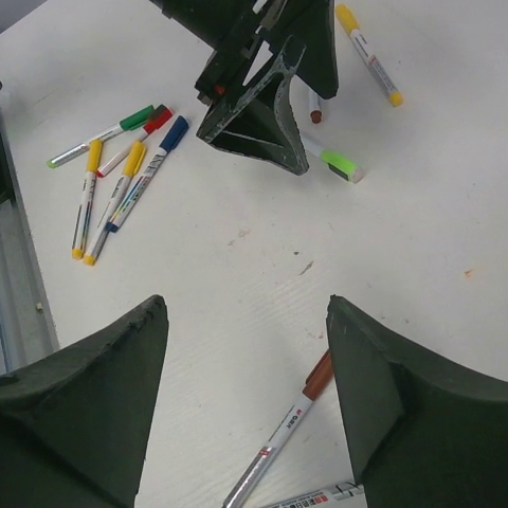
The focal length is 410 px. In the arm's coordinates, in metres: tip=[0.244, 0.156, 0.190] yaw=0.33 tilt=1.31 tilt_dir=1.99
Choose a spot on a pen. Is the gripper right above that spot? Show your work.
Pen: pixel (319, 378)
Where the gripper would land: (320, 370)
Gap right in the image ≈ -0.001 m
Gap up in the image ≈ -0.005 m
Image right, in the arm's axes = (cos(yaw), sin(yaw)) = (cos(0.33), sin(0.33)) = (0.946, 0.324)
Image up, in the arm's axes = (-sin(yaw), cos(yaw)) = (-0.324, 0.946)
Move = gap right · image right + gap up · image up = -0.001 · (0.946, 0.324) + (-0.005) · (-0.324, 0.946) = (0.001, -0.005) m
Target = tip + move = (0.244, 0.156) + (0.001, -0.005) = (0.245, 0.151) m
Distance to move = √(0.001² + (-0.005)²) = 0.005 m
Lined up (within 0.02 m)? 0.005 < 0.02, so yes
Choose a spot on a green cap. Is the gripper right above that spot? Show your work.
Green cap: pixel (135, 121)
Where the gripper would land: (320, 370)
Gap right in the image ≈ -0.184 m
Gap up in the image ≈ 0.273 m
Image right, in the arm's axes = (cos(yaw), sin(yaw)) = (cos(0.33), sin(0.33)) = (0.946, 0.324)
Image up, in the arm's axes = (-sin(yaw), cos(yaw)) = (-0.324, 0.946)
Move = gap right · image right + gap up · image up = -0.184 · (0.946, 0.324) + 0.273 · (-0.324, 0.946) = (-0.263, 0.199) m
Target = tip + move = (0.244, 0.156) + (-0.263, 0.199) = (-0.019, 0.355) m
Distance to move = √((-0.263)² + 0.199²) = 0.330 m
Lined up (within 0.02 m)? 0.330 ≥ 0.02, so no
